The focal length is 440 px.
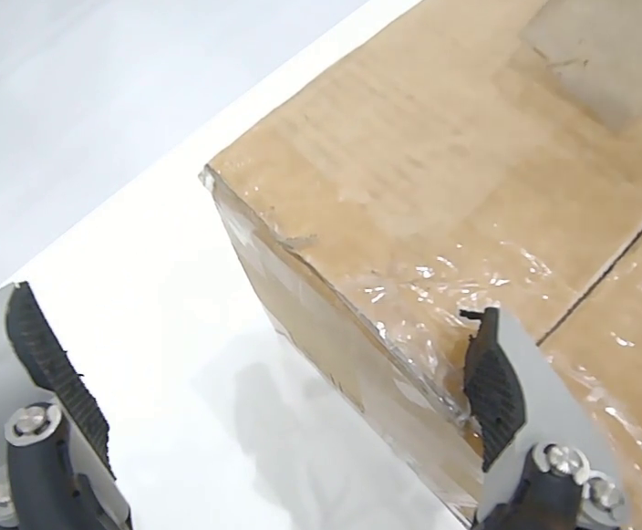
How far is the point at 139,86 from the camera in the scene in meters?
1.394

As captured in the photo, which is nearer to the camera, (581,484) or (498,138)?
(581,484)

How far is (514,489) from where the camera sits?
0.243 ft

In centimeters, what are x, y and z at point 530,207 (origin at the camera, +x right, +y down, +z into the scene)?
(5.9, -1.6, 12.9)

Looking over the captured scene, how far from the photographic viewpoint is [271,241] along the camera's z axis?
136mm

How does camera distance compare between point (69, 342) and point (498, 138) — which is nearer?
point (498, 138)

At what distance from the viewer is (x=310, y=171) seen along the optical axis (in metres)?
0.136

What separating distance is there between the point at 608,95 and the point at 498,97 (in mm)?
36

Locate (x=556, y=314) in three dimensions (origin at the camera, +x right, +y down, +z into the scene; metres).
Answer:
(0.059, 0.012, 0.113)

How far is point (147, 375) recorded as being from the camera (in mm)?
282

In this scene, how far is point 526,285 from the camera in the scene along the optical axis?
117 millimetres

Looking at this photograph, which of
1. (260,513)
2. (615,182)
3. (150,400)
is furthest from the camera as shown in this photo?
(150,400)

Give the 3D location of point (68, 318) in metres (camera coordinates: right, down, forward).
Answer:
(-0.185, 0.039, 0.304)

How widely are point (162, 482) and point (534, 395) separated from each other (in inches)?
9.43

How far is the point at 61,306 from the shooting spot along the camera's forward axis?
30.9 centimetres

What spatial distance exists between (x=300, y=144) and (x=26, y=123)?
5.274 feet

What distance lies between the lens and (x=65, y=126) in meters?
1.339

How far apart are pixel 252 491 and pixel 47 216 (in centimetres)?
122.6

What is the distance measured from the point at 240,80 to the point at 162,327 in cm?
124.4

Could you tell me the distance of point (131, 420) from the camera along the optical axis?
26.8cm

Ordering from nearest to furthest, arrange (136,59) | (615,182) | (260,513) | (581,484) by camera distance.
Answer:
(581,484) < (615,182) < (260,513) < (136,59)

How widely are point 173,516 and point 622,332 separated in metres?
0.244

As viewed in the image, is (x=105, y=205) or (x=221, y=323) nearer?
(x=221, y=323)
